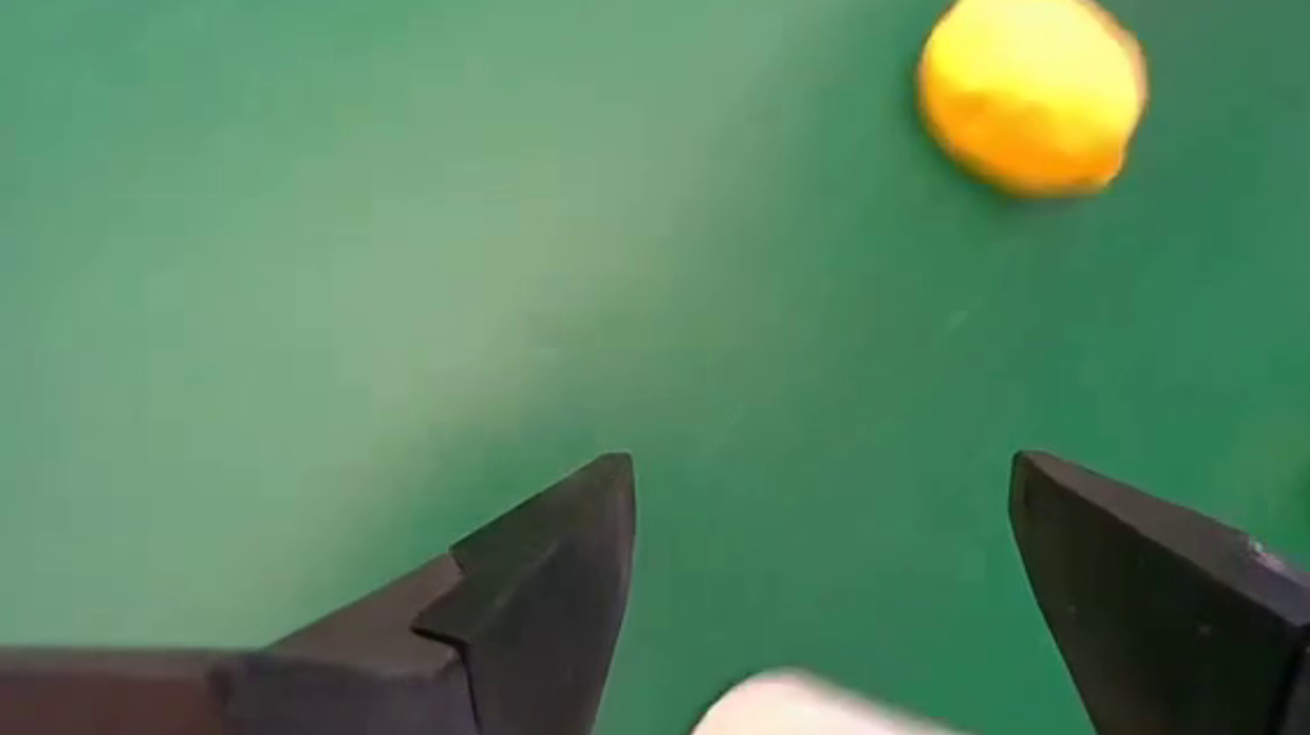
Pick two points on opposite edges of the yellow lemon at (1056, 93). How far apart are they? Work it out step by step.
Actual size ≈ 6.4 cm
Edge pixels: (926, 44), (1136, 123)
Apparent size = √((1136 - 926)² + (123 - 44)²) = 224 px
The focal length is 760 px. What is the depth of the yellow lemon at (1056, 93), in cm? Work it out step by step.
Depth = focal length · actual size / apparent size = 760 · 6.4 / 224 = 21.7 cm
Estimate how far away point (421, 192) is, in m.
0.191
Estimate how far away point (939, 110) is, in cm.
22.7
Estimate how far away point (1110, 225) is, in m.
0.261
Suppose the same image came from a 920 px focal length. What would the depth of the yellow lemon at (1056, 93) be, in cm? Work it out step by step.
Depth = focal length · actual size / apparent size = 920 · 6.4 / 224 = 26.3 cm
